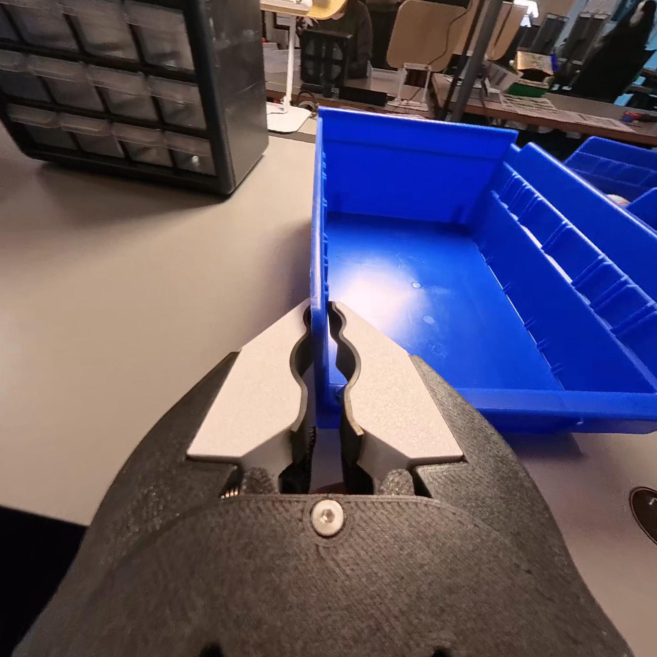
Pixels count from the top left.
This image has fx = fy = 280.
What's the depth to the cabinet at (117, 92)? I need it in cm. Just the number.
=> 28.5
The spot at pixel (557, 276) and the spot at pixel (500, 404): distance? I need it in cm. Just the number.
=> 16.1
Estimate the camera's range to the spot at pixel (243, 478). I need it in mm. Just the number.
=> 62
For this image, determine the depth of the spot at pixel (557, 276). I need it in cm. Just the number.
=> 22.4
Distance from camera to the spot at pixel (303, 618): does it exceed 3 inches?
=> No.
